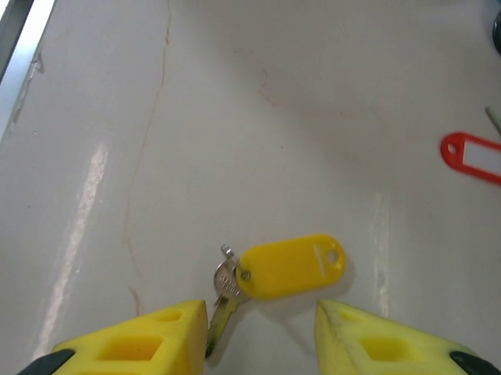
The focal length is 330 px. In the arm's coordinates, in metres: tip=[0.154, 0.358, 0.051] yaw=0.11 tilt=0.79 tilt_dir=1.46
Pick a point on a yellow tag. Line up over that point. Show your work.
Yellow tag: pixel (305, 263)
Where the gripper would land: (240, 311)
Gap right in the picture: about 0.027 m
Gap up in the picture: about 0.019 m
Picture right, in the arm's axes = (cos(yaw), sin(yaw)) = (cos(0.11), sin(0.11)) = (0.994, 0.110)
Picture up, in the arm's axes = (-sin(yaw), cos(yaw)) = (-0.110, 0.994)
Move = gap right * picture right + gap up * picture up = 0.027 * (0.994, 0.110) + 0.019 * (-0.110, 0.994) = (0.025, 0.022) m
Goal = tip + move = (0.154, 0.358) + (0.025, 0.022) = (0.179, 0.380) m
Length of the move = sqrt(0.025^2 + 0.022^2) = 0.033 m
Lined up to begin with (within 0.02 m)? 0.033 >= 0.02, so no
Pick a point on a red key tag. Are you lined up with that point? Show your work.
Red key tag: pixel (481, 158)
Where the gripper would land: (240, 311)
Gap right in the picture: about 0.127 m
Gap up in the picture: about 0.077 m
Picture right, in the arm's axes = (cos(yaw), sin(yaw)) = (cos(0.11), sin(0.11)) = (0.994, 0.110)
Picture up, in the arm's axes = (-sin(yaw), cos(yaw)) = (-0.110, 0.994)
Move = gap right * picture right + gap up * picture up = 0.127 * (0.994, 0.110) + 0.077 * (-0.110, 0.994) = (0.118, 0.091) m
Goal = tip + move = (0.154, 0.358) + (0.118, 0.091) = (0.272, 0.449) m
Length of the move = sqrt(0.118^2 + 0.091^2) = 0.149 m
Lined up (within 0.02 m)? 0.149 >= 0.02, so no
